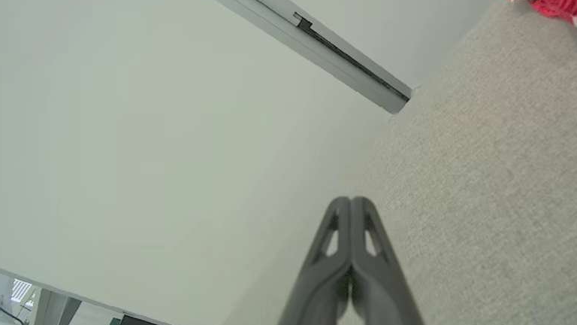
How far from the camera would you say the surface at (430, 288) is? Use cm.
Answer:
Maybe 21.4 cm.
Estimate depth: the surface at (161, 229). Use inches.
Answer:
38.3 in or so.
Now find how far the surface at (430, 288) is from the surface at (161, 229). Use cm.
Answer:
Around 86.3 cm.
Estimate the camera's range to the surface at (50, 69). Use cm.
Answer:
Looks like 76.1 cm.
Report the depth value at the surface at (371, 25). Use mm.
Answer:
It's roughly 632 mm from the lens.
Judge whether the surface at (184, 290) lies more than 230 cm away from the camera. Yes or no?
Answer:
no
